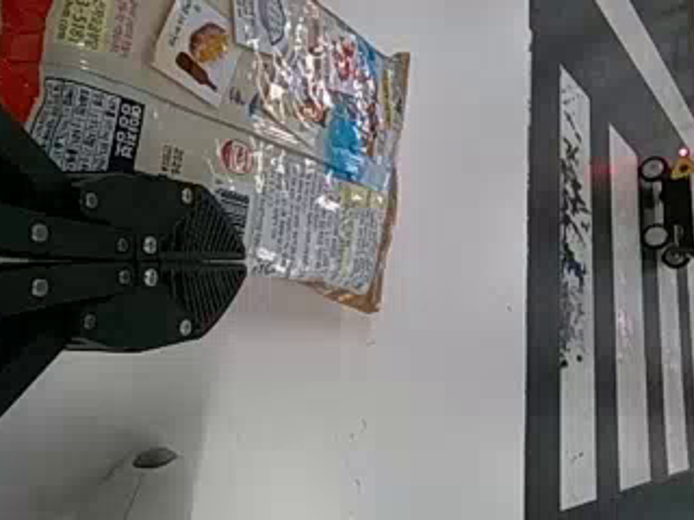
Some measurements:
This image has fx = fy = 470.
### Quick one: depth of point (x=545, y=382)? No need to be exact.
About 2.0 m

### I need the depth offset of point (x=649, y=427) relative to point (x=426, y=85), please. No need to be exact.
About 2.5 m

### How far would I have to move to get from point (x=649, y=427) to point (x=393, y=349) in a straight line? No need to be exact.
About 3.3 m

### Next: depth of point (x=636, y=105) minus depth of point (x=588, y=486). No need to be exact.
About 1.3 m

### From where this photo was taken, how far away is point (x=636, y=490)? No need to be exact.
About 2.6 m

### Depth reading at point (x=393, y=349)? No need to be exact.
About 0.3 m

